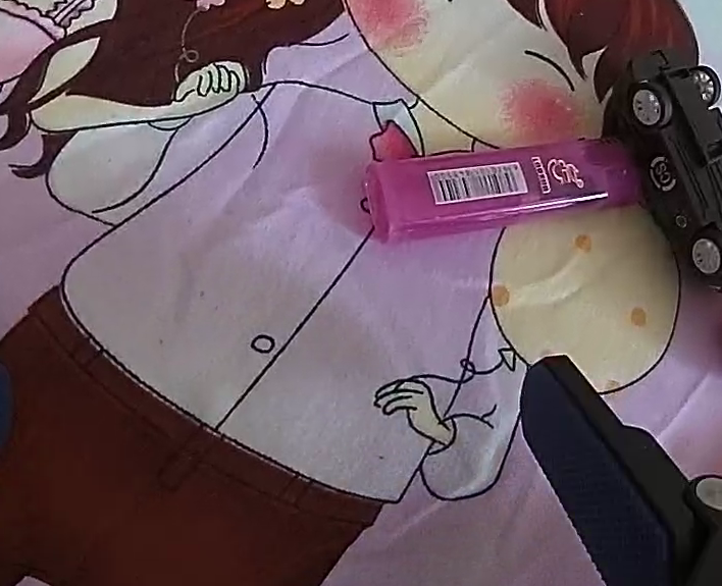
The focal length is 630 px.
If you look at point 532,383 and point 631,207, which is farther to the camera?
point 631,207

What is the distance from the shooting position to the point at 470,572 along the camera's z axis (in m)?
0.125

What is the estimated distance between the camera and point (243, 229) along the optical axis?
133 millimetres

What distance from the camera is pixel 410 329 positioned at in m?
0.139

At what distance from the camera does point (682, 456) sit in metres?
0.152

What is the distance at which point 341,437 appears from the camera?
0.412 feet

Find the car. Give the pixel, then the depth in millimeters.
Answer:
(689, 173), 154 millimeters

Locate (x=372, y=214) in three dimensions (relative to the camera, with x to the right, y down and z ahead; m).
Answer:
(0.003, -0.018, 0.144)

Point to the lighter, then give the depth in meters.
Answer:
(498, 188), 0.148 meters

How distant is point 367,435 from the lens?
0.128 m

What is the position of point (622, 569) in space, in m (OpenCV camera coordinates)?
(0.040, 0.043, 0.083)

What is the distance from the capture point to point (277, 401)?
0.124m

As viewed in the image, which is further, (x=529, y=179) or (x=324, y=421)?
(x=529, y=179)

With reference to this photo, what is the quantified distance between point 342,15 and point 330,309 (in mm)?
80

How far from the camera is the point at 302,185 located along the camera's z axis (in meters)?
0.141

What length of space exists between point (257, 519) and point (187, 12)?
0.397 ft

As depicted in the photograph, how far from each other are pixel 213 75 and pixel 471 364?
0.299 feet

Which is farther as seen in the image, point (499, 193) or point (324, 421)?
point (499, 193)

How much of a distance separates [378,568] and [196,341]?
0.060 meters
